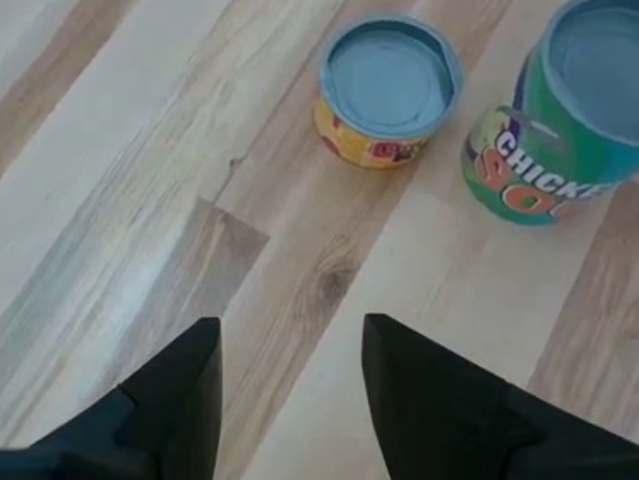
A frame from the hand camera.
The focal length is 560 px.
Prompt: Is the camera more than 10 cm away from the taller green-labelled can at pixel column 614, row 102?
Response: Yes.

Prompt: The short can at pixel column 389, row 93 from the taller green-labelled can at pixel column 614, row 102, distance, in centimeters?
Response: 8.9

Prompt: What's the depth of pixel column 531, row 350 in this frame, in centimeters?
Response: 26.2

